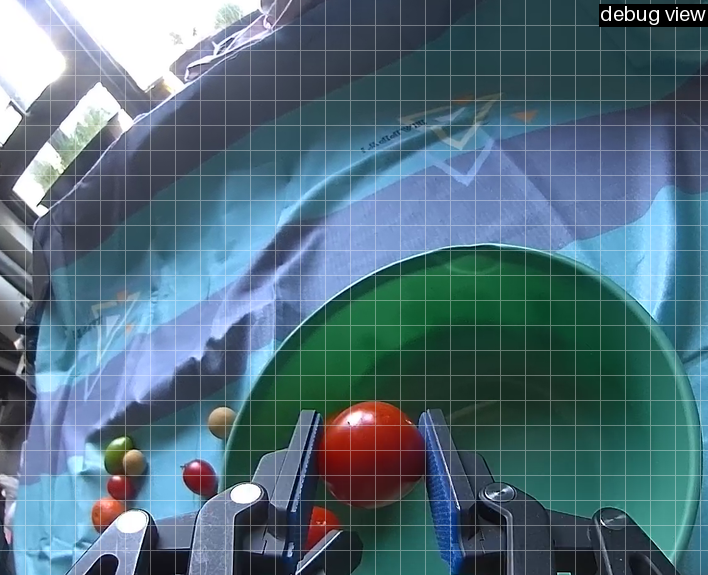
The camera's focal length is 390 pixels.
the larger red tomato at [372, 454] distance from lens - 9 centimeters
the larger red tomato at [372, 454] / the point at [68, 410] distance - 62 centimeters
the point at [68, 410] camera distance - 47 centimeters
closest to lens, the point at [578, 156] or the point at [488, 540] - The point at [488, 540]
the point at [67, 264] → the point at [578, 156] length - 82 centimeters
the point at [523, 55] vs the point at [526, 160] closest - The point at [526, 160]
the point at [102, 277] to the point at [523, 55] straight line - 75 centimeters
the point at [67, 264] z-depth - 60 centimeters
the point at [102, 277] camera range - 60 centimeters
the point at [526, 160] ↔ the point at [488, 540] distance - 34 centimeters
